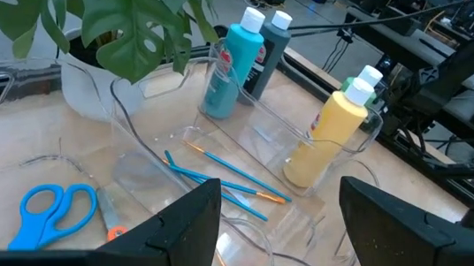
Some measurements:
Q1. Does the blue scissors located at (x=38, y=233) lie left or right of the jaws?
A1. Left.

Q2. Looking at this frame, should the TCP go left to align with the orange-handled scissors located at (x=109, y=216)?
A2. Yes.

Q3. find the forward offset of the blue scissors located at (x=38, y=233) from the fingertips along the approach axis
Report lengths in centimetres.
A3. 8.9 cm.

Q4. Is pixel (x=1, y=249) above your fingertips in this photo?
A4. No.

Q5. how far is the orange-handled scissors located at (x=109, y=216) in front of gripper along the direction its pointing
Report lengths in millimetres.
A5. 130 mm.

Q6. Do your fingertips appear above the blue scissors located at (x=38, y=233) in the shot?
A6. Yes.

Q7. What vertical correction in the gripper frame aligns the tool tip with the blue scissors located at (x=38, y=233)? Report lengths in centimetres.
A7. 9.5 cm down.

